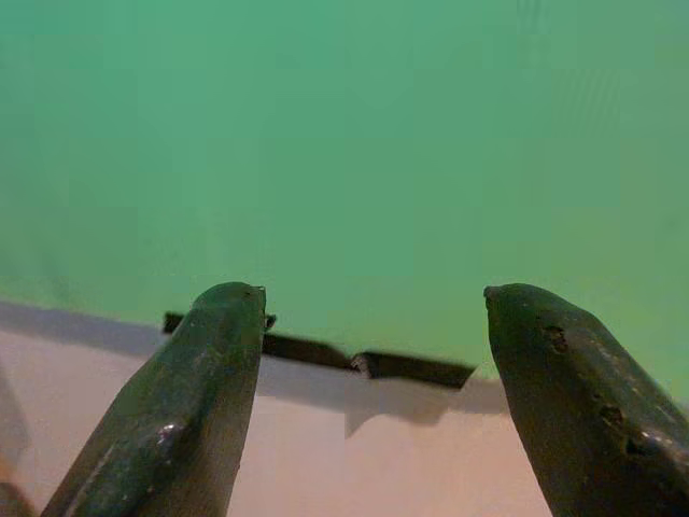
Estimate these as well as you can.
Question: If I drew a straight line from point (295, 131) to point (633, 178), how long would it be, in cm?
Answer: Approx. 12.9 cm

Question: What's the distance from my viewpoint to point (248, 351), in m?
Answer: Approx. 0.079 m

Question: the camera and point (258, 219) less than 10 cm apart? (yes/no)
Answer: No

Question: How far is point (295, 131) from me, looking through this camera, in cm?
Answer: Approx. 17.5 cm

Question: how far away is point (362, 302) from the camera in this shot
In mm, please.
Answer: Approx. 210 mm

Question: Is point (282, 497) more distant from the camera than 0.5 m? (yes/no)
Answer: No

